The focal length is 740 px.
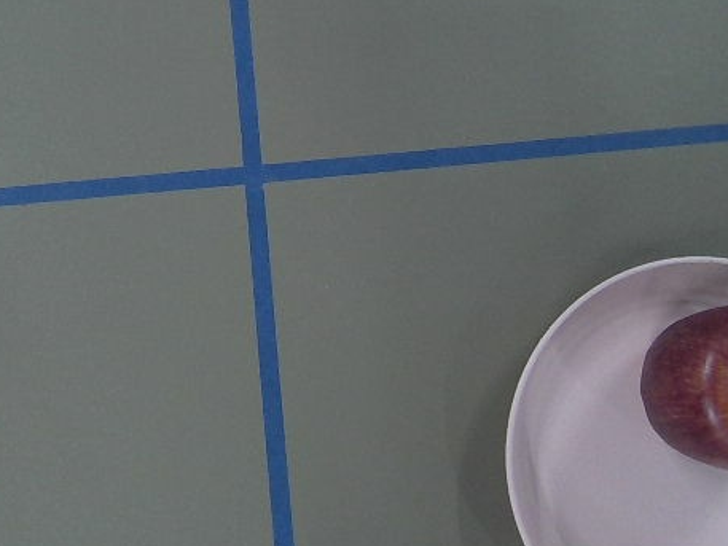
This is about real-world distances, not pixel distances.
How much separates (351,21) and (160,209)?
14.7 centimetres

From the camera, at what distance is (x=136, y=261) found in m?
0.386

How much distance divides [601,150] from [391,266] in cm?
13.1

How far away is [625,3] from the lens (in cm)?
41.5

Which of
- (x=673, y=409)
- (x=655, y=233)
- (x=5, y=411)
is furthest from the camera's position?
(x=655, y=233)

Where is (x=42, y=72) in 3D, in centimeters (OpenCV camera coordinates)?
(-17.5, -10.9, 39.6)

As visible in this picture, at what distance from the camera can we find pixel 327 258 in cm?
39.2

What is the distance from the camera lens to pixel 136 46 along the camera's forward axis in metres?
0.399

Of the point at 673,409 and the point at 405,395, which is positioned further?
the point at 405,395

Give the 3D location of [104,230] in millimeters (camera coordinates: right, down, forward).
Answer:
(-138, -23, 387)

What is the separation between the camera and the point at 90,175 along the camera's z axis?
39.0 centimetres

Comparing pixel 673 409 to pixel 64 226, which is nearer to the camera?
pixel 673 409

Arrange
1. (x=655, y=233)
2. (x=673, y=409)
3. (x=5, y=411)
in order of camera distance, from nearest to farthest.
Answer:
1. (x=673, y=409)
2. (x=5, y=411)
3. (x=655, y=233)

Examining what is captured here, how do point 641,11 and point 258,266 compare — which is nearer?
point 258,266

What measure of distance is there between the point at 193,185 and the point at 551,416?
0.222 meters

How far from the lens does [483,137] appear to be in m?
0.403

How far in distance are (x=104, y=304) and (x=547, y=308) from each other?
0.764ft

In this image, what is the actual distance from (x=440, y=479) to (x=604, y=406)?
92mm

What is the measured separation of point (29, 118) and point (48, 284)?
9.1cm

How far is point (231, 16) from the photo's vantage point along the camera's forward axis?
40.4cm

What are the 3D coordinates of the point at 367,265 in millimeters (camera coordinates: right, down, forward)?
(2, -4, 392)

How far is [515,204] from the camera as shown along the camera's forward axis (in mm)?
400

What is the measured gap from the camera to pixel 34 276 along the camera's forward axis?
383 mm
